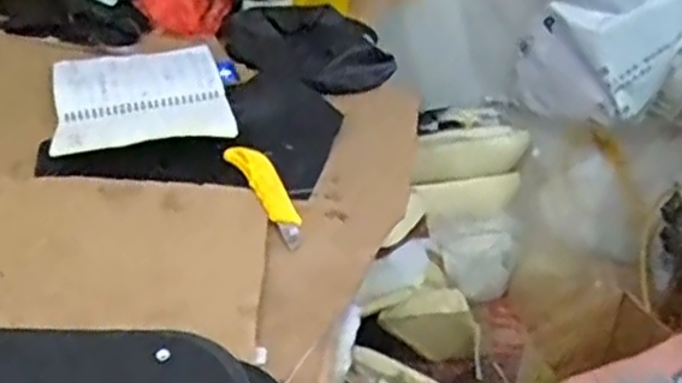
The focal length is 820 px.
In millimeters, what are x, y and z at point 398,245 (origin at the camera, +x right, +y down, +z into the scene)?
(98, 91, 1376)

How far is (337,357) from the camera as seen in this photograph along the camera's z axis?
0.749 metres

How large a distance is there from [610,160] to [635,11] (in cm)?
51.8

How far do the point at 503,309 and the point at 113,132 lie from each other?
43.83 inches

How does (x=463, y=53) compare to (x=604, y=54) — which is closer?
(x=604, y=54)

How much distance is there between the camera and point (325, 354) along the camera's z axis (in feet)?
2.427

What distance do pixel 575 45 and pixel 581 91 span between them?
99 millimetres

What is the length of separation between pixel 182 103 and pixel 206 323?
12.73 inches

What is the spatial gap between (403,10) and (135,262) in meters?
1.049

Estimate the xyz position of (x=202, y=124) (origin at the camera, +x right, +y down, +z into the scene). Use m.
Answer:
(-0.157, -0.077, 0.933)

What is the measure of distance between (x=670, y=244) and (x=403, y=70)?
0.683 meters

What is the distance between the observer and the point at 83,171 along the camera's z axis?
903 mm

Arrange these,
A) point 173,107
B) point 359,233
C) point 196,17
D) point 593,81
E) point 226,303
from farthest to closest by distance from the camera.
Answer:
point 593,81
point 196,17
point 173,107
point 359,233
point 226,303

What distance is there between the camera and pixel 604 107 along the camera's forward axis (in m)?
1.504

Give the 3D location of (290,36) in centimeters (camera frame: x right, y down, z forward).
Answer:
(-7.2, -22.0, 116.0)

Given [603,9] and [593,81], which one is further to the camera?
[593,81]

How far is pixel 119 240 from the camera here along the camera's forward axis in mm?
825

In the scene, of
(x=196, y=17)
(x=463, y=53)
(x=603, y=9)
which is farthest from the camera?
(x=463, y=53)

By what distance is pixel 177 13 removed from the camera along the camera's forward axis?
1220 mm

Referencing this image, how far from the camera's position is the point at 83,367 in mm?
621

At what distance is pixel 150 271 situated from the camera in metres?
0.802

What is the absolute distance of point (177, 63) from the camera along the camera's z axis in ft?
3.488

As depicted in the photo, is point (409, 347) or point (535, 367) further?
point (409, 347)
